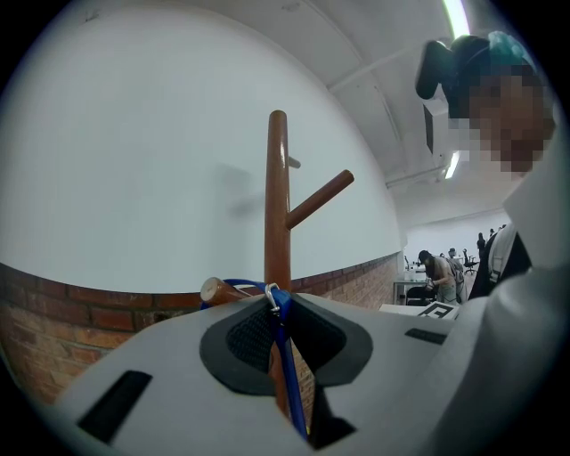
Prompt: When you look at this picture and think about how far things are from the camera, which would you say is nearer, point x=403, y=213 or point x=280, y=210?
Response: point x=280, y=210

Prompt: From the camera's point of view, is point x=236, y=273 more than 21 inches away? Yes or no?
Response: No

Prompt: Along the viewing direction, how far away is point x=260, y=120?
Response: Somewhere near 11.8 inches.

Prompt: What's the z-distance of point x=387, y=270 from the camera?
Response: About 76.6 inches.

Prompt: what depth is point x=368, y=275 at
Response: It's 44.1 inches away.

Prompt: How far off is point x=354, y=288 from point x=280, y=210?
Response: They're about 39.5 inches apart.

Prompt: Tell me the distance between the camera and point x=354, y=288.
Response: I'd estimate 34.5 inches.

